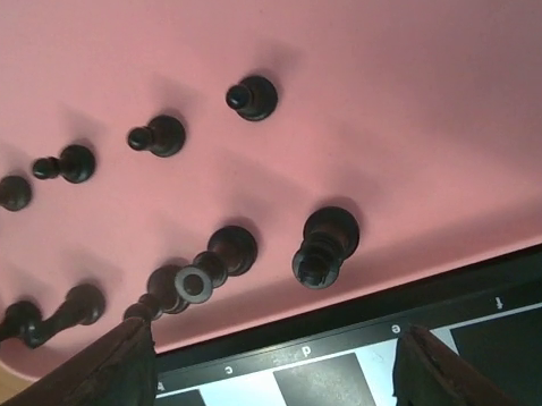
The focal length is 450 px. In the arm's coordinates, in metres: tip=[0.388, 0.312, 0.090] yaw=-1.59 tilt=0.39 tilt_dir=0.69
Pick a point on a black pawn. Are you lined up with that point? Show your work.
Black pawn: pixel (252, 99)
Where the gripper would land: (307, 296)
Error right in the picture ≈ -0.022 m
Error up in the picture ≈ 0.055 m
Picture right, in the arm's axes = (cos(yaw), sin(yaw)) = (cos(-1.59), sin(-1.59)) = (-0.019, -1.000)
Picture up, in the arm's axes = (-sin(yaw), cos(yaw)) = (1.000, -0.019)
Move = error right * picture right + error up * picture up = -0.022 * (-0.019, -1.000) + 0.055 * (1.000, -0.019) = (0.055, 0.021) m
Goal = tip + move = (0.388, 0.312) + (0.055, 0.021) = (0.443, 0.333) m
Length of the move = sqrt(0.055^2 + 0.021^2) = 0.059 m
Lined up (within 0.02 m)? 0.059 >= 0.02, so no
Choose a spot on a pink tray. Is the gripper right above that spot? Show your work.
Pink tray: pixel (450, 59)
Where the gripper would land: (307, 296)
Error right in the picture ≈ 0.038 m
Error up in the picture ≈ 0.067 m
Picture right, in the arm's axes = (cos(yaw), sin(yaw)) = (cos(-1.59), sin(-1.59)) = (-0.019, -1.000)
Picture up, in the arm's axes = (-sin(yaw), cos(yaw)) = (1.000, -0.019)
Move = error right * picture right + error up * picture up = 0.038 * (-0.019, -1.000) + 0.067 * (1.000, -0.019) = (0.066, -0.039) m
Goal = tip + move = (0.388, 0.312) + (0.066, -0.039) = (0.454, 0.273) m
Length of the move = sqrt(0.066^2 + (-0.039)^2) = 0.077 m
Lined up (within 0.02 m)? 0.077 >= 0.02, so no
